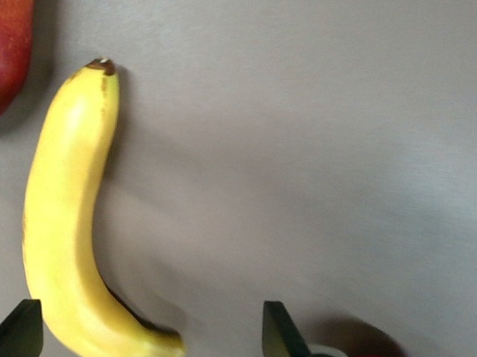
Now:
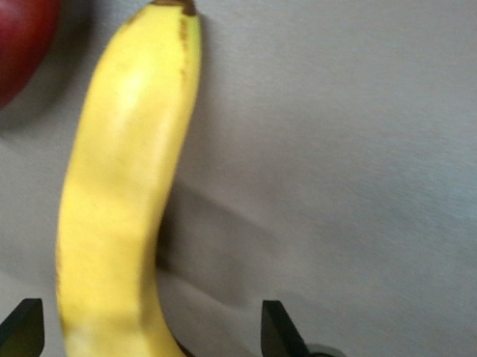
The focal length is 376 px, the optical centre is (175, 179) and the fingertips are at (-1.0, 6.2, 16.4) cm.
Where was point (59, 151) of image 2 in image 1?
[28, 152]
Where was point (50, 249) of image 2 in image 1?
[19, 220]
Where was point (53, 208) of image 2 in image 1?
[23, 192]
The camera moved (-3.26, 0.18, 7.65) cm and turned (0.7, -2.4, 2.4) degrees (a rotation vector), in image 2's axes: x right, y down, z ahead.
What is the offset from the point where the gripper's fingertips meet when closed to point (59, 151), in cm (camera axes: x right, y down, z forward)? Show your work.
Match in image 1: (28, 152)
Lens distortion: small
With the camera's turn undone = (28, 152) rotated by (-0.7, 2.4, -2.4) degrees = (45, 163)
Parallax in x = 45 − 59 = -14 px
Pixels from centre = 45 − 175 = -130 px
Depth = (focal length × move right − pixels from centre × move ahead) ÷ parallax = (376 × (-3.26) − (-130) × 7.65) ÷ (-14) = (-1225.76 − (-994.5)) ÷ (-14) = -231.26 ÷ (-14) = 16.5 cm
Right of the camera = (x − centre x) × depth ÷ focal length = (59 − 175) × 16.5 ÷ 376 = -5.1 cm
Down from the camera = (y − centre y) × depth ÷ focal length = (151 − 179) × 16.5 ÷ 376 = -1.2 cm
From the fingertips = (right, down, depth) − fingertips = (-5.1, -1.2, 16.5) − (-1.0, 6.2, 16.4) = (-4.1, -7.4, 0.1) cm
Would the fingertips close on that exact spot? no
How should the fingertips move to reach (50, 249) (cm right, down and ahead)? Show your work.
Match in image 1: (19, 220)
Lens distortion: small
With the camera's turn undone = (19, 220) rotated by (-0.7, 2.4, -2.4) degrees = (39, 230)
Parallax in y = 230 − 249 = -19 px
Pixels from centre = 230 − 179 = 51 px
Depth = (focal length × move down − pixels from centre × move ahead) ÷ parallax = (376 × 0.18 − 51 × 7.65) ÷ (-19) = (67.68 − 390.15) ÷ (-19) = -322.47 ÷ (-19) = 17.0 cm
Right of the camera = (x − centre x) × depth ÷ focal length = (50 − 175) × 17.0 ÷ 376 = -5.7 cm
Down from the camera = (y − centre y) × depth ÷ focal length = (249 − 179) × 17.0 ÷ 376 = 3.2 cm
From the fingertips = (right, down, depth) − fingertips = (-5.7, 3.2, 17.0) − (-1.0, 6.2, 16.4) = (-4.7, -3.0, 0.6) cm
Would the fingertips close on that exact spot? no
